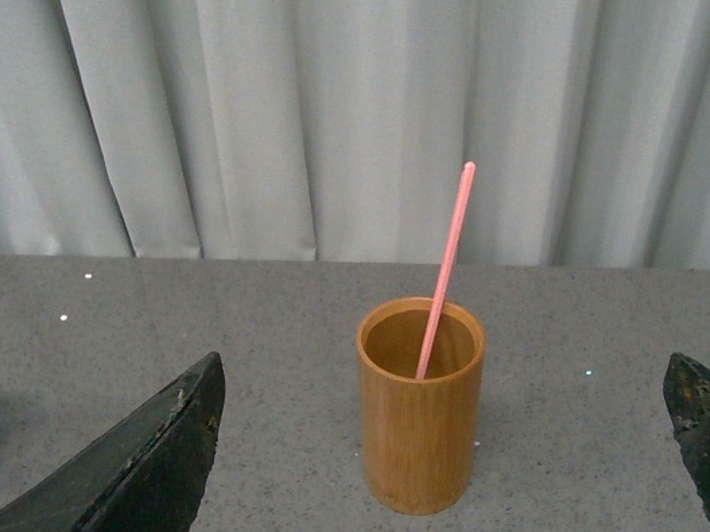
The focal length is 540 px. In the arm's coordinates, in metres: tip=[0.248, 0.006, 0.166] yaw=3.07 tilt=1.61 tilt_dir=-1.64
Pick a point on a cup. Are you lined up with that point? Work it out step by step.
Cup: pixel (418, 420)
Going straight down, the gripper lands: below the picture
Gap right in the picture ≈ 0.003 m
Gap up in the picture ≈ 0.159 m
Picture right, in the arm's axes = (cos(yaw), sin(yaw)) = (cos(3.07), sin(3.07)) = (-0.997, 0.072)
Picture up, in the arm's axes = (-sin(yaw), cos(yaw)) = (-0.072, -0.997)
Move = gap right · picture right + gap up · picture up = 0.003 · (-0.997, 0.072) + 0.159 · (-0.072, -0.997) = (-0.014, -0.158) m
Goal = tip + move = (0.248, 0.006) + (-0.014, -0.158) = (0.234, -0.152) m
Length of the move = √((-0.014)² + (-0.158)²) = 0.159 m
Lined up (within 0.02 m)? 0.159 ≥ 0.02, so no
